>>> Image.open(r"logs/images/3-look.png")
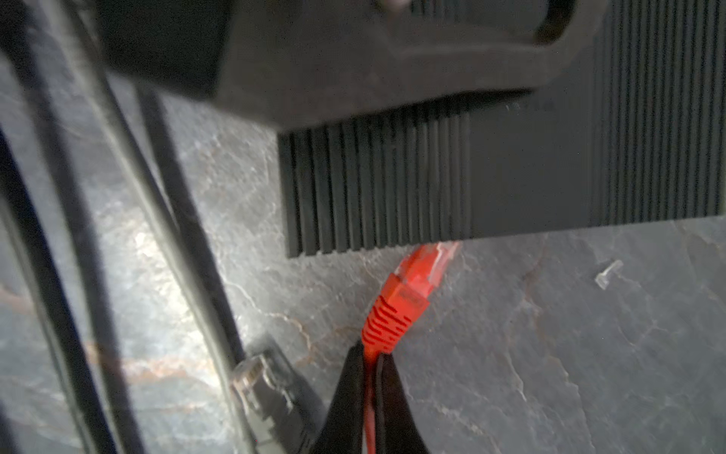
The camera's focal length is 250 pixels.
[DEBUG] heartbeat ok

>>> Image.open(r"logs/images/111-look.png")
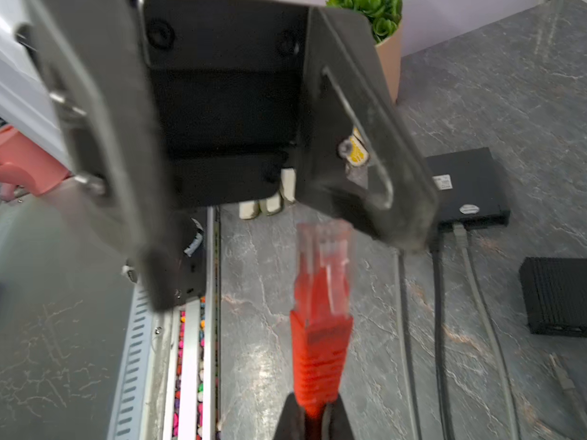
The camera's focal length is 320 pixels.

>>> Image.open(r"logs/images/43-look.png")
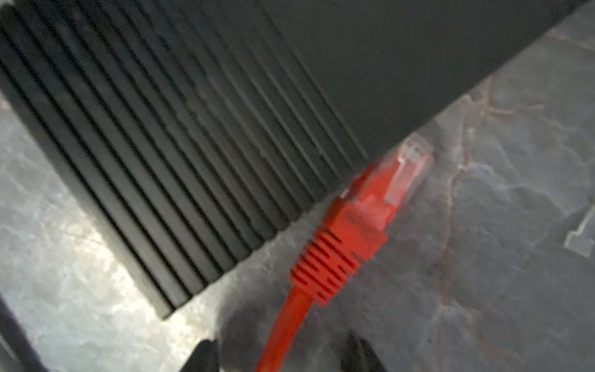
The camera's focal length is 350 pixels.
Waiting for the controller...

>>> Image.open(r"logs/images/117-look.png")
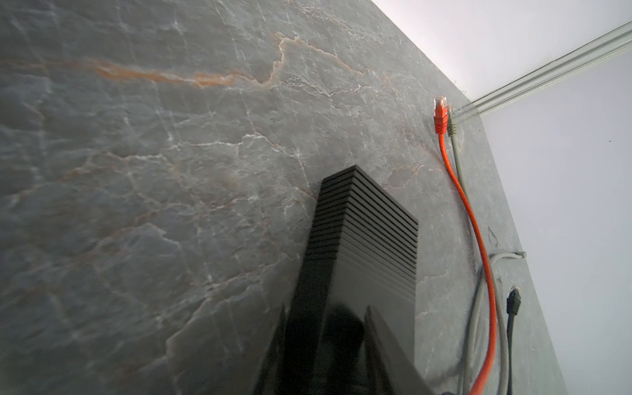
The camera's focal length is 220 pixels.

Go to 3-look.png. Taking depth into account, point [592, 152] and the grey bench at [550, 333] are 7.4 centimeters apart.
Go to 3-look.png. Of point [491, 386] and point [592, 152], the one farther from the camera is point [491, 386].
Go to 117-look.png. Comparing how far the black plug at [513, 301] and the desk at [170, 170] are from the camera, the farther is the black plug.
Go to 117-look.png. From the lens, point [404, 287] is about 12.5 centimeters away.
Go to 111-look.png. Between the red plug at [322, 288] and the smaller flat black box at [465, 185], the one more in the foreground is the red plug.
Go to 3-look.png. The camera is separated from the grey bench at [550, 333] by 11.0 centimeters.
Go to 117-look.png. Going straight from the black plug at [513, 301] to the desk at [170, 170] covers 41.1 centimeters.
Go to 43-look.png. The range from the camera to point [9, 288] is 10.3 centimeters.
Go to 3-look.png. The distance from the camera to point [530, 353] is 10.9 centimeters.
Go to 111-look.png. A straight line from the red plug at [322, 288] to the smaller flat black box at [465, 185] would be 38.2 centimeters long.
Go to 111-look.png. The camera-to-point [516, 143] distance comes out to 43.1 centimeters.
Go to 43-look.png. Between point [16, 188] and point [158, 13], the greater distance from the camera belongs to point [16, 188].
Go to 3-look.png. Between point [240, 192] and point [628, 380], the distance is 18.5 centimeters.
